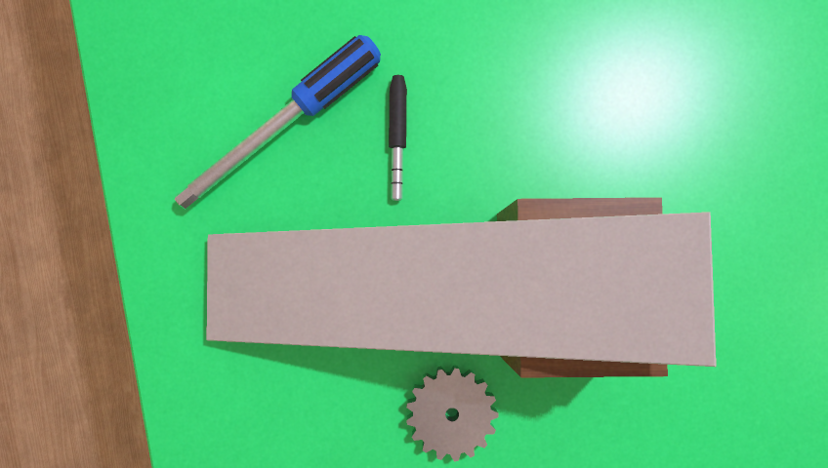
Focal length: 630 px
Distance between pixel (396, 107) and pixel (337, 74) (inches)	1.4in
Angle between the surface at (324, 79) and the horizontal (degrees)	8 deg
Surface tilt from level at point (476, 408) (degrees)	0 deg
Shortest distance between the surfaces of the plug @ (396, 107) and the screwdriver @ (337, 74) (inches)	0.4in
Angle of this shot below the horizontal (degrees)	87 deg
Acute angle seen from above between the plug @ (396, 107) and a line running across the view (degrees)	89 deg
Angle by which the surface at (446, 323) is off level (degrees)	26 deg
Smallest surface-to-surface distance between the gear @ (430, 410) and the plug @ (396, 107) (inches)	3.7in
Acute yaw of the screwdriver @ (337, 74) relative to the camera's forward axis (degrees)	55 deg
